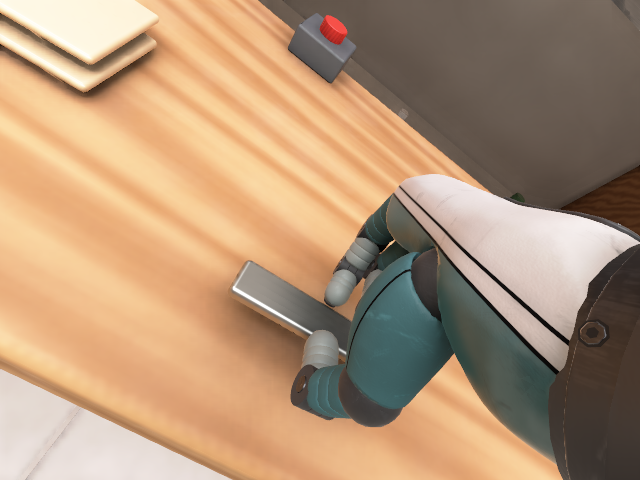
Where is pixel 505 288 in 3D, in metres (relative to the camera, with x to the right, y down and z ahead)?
(0.035, 0.009, 0.062)

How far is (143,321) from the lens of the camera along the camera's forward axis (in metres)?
0.156

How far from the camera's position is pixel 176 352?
0.156 m

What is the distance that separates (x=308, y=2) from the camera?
4.040 feet

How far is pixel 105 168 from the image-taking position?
0.602 ft

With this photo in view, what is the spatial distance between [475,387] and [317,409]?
0.072 metres

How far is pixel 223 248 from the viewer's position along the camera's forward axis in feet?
0.646

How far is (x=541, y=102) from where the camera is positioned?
1.224 metres

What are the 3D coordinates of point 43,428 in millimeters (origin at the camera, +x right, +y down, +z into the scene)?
(-577, 393, 686)

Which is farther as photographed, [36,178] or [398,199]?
[36,178]

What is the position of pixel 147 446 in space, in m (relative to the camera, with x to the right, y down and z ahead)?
(-0.398, 0.476, 0.757)

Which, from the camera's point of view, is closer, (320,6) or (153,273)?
(153,273)

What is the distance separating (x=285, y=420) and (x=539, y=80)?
1455 mm

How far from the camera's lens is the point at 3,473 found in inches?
24.76

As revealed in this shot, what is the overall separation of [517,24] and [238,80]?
4.040 ft

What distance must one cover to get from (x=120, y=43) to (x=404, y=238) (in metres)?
0.217

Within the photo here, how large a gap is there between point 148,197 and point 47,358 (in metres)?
0.092

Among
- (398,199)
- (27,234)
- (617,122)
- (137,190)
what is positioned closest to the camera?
(398,199)

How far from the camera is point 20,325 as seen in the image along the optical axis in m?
0.132

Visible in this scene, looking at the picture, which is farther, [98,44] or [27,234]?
[98,44]

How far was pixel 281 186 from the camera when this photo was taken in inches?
9.78

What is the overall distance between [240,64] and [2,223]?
0.744 feet

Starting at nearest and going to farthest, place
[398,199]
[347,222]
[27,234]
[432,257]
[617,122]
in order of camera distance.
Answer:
1. [432,257]
2. [398,199]
3. [27,234]
4. [347,222]
5. [617,122]
